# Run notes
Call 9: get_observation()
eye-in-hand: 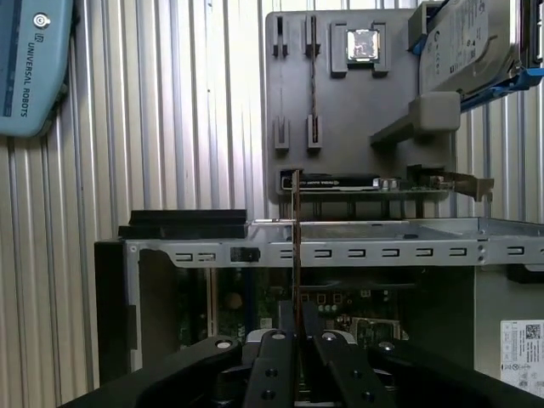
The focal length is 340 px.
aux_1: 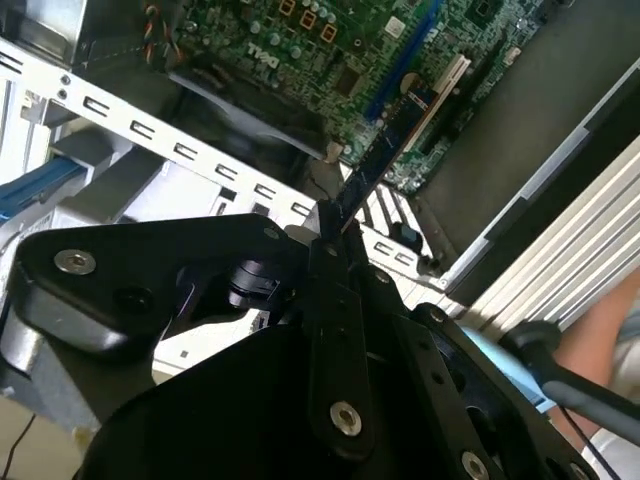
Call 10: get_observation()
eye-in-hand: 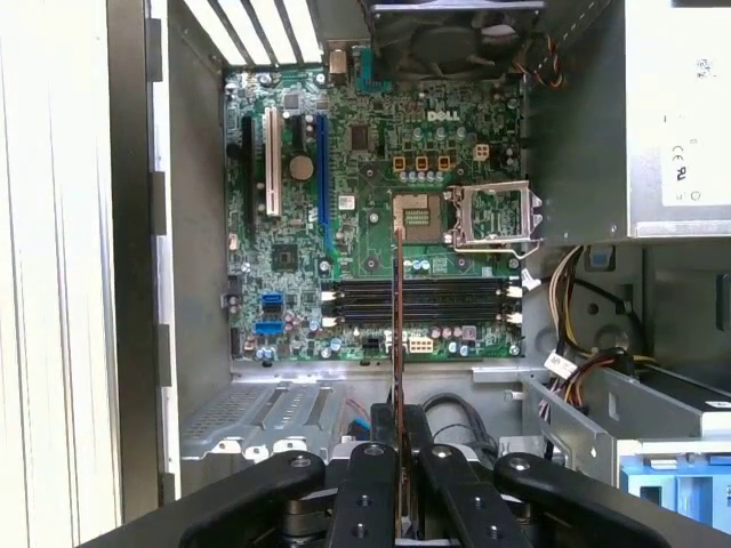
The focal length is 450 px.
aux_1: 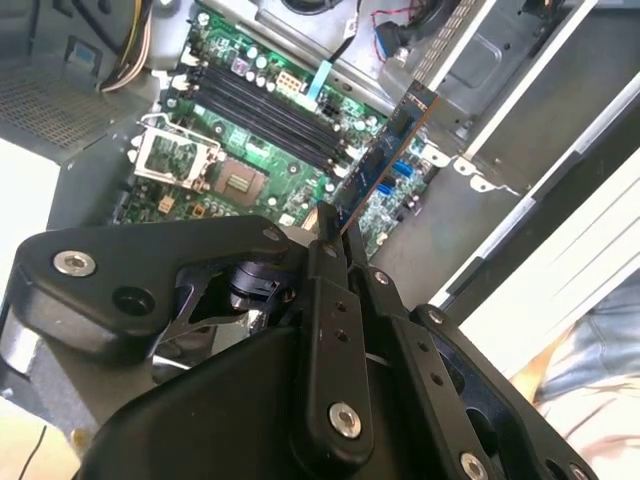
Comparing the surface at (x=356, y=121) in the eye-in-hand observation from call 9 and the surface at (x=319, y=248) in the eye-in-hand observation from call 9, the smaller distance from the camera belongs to the surface at (x=319, y=248) in the eye-in-hand observation from call 9.
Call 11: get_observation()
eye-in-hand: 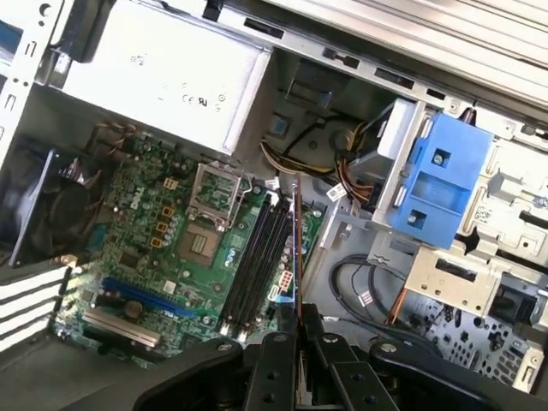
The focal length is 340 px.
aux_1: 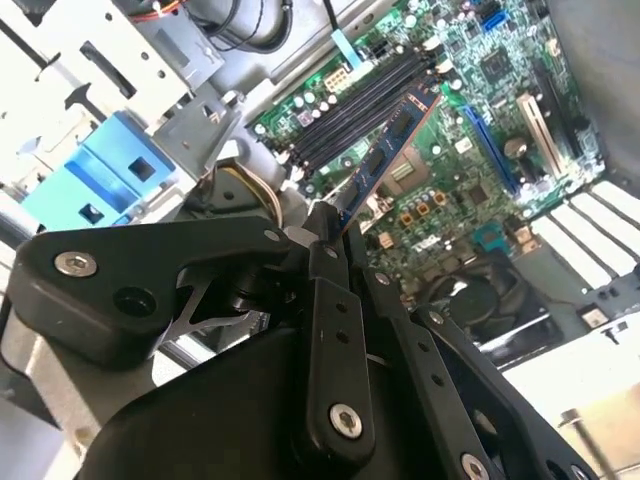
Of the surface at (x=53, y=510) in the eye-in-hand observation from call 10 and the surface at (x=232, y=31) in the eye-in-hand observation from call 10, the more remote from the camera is the surface at (x=53, y=510) in the eye-in-hand observation from call 10.
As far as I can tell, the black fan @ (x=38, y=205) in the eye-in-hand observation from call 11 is 24.6 cm from the camera.
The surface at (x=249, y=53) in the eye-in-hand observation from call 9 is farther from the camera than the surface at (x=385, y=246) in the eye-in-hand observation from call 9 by 16.6 cm.
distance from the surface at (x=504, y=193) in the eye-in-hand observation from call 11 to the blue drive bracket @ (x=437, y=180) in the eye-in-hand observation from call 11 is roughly 4.7 cm
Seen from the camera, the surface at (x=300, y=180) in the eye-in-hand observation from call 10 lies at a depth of 37.2 cm.
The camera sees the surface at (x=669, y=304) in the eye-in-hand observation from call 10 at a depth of 34.8 cm.
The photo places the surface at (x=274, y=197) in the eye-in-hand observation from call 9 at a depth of 38.8 cm.
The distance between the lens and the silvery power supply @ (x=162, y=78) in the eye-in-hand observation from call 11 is 23.3 cm.
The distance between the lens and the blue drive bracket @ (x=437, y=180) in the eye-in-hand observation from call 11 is 22.4 cm.
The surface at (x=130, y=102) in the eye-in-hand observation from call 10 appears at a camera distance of 22.0 cm.
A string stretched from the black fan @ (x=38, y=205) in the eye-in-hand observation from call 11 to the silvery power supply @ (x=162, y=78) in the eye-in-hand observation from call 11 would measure 13.0 cm.
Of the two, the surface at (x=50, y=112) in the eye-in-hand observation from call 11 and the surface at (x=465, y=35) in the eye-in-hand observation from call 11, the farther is the surface at (x=50, y=112) in the eye-in-hand observation from call 11.
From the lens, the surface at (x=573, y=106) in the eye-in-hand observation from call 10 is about 29.1 cm away.
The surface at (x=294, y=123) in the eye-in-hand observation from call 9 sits 37.8 cm from the camera.
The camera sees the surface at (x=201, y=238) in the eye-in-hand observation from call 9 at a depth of 23.5 cm.
